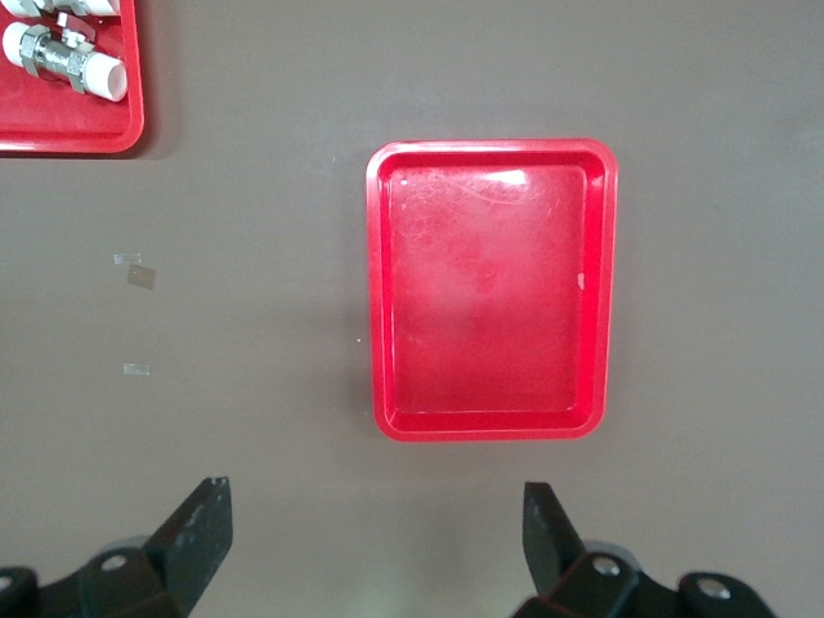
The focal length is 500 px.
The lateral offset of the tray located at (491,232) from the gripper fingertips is 9.9 centimeters right.
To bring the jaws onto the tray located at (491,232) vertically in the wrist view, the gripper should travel 10.1 centimeters up.
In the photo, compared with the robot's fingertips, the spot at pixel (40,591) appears lower.
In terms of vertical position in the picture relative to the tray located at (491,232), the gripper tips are further down.
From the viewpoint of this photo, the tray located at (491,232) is 55.5 centimeters away.
